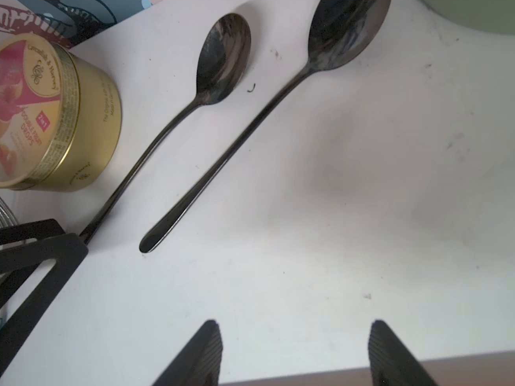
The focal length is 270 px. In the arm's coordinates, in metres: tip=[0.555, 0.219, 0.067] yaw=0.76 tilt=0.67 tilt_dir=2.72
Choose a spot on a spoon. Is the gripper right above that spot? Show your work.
Spoon: at (351, 10)
Spot straight below the gripper: (321, 298)
Offset right in the picture ≈ 0.020 m
Offset up in the picture ≈ 0.145 m
Picture right, in the arm's axes = (cos(yaw), sin(yaw)) = (cos(0.76), sin(0.76)) = (0.725, 0.689)
Picture up, in the arm's axes = (-sin(yaw), cos(yaw)) = (-0.689, 0.725)
Move = offset right × picture right + offset up × picture up = 0.020 × (0.725, 0.689) + 0.145 × (-0.689, 0.725) = (-0.085, 0.119) m
New position = tip + move = (0.555, 0.219) + (-0.085, 0.119) = (0.470, 0.338) m
Length of the move = √((-0.085)² + 0.119²) = 0.146 m
Lined up (within 0.02 m)? 0.146 ≥ 0.02, so no
